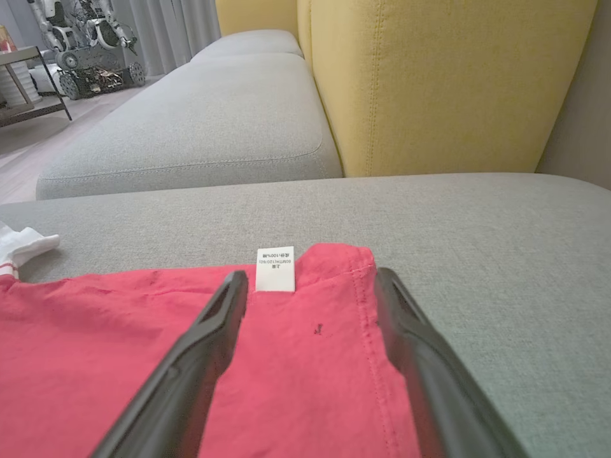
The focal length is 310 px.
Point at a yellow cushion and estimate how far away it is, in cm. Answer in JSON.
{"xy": [440, 83], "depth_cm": 40.7}
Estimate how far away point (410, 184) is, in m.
0.357
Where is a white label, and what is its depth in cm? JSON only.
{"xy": [275, 269], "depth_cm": 21.3}
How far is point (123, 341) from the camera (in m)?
0.185
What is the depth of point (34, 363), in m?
0.179
